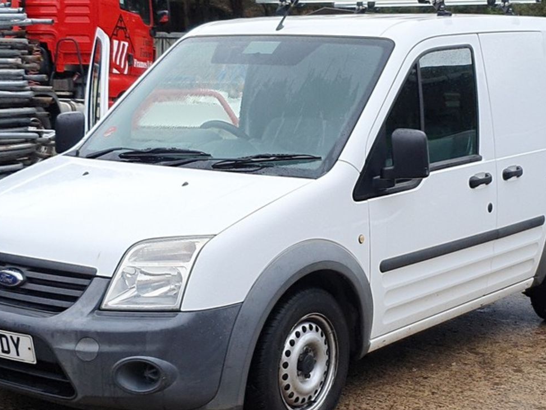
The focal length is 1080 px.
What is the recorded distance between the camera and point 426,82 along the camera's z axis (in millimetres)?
5500

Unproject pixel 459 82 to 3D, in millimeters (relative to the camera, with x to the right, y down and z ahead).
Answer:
(994, -652, 5745)

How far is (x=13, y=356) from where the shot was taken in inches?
176

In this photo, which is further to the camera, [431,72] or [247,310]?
[431,72]

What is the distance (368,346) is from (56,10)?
10.5 metres

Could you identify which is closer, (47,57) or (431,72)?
(431,72)

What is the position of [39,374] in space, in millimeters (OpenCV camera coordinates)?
(-945, 686, 4450)

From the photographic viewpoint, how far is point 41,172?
538 centimetres

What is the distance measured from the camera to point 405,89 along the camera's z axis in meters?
5.37

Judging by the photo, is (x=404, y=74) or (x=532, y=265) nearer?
(x=404, y=74)

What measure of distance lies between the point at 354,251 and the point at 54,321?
1.40 meters

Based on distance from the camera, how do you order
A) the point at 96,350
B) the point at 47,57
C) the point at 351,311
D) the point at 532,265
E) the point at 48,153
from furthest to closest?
the point at 47,57
the point at 48,153
the point at 532,265
the point at 351,311
the point at 96,350

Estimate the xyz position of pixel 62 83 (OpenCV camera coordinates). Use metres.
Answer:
(-2.74, -1.58, 14.34)

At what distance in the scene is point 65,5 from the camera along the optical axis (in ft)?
47.7

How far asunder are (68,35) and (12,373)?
1052cm

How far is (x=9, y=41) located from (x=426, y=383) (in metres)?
4.06

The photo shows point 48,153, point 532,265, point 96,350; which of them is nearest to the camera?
point 96,350

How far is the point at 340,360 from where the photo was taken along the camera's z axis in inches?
194

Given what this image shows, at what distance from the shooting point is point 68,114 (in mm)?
6203

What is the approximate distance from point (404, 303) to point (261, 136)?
3.55ft

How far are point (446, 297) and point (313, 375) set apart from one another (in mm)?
1140

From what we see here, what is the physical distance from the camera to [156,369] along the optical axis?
14.0ft

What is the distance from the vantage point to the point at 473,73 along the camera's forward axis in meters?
5.86
